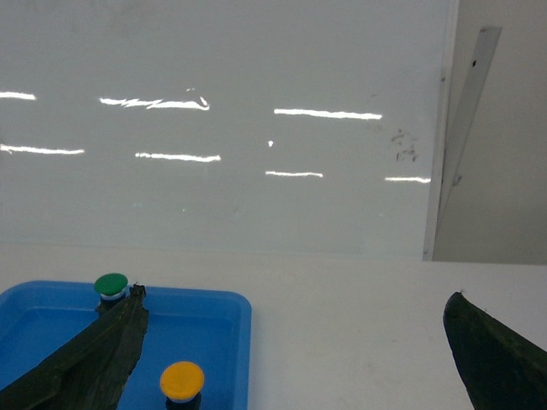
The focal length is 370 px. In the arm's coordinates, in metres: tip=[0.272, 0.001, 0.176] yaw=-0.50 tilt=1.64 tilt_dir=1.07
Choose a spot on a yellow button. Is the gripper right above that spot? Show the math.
Yellow button: pixel (181, 385)
Going straight down, the gripper lands: below the image
Error right in the image ≈ -0.071 m
Error up in the image ≈ 0.144 m
Image right, in the arm's axes = (cos(yaw), sin(yaw)) = (cos(-0.50), sin(-0.50)) = (0.878, -0.479)
Image up, in the arm's axes = (-sin(yaw), cos(yaw)) = (0.479, 0.878)
Move = error right * image right + error up * image up = -0.071 * (0.878, -0.479) + 0.144 * (0.479, 0.878) = (0.007, 0.160) m
Goal = tip + move = (0.272, 0.001) + (0.007, 0.160) = (0.279, 0.161) m
Length of the move = sqrt(0.007^2 + 0.160^2) = 0.160 m
Lined up (within 0.02 m)? 0.160 >= 0.02, so no
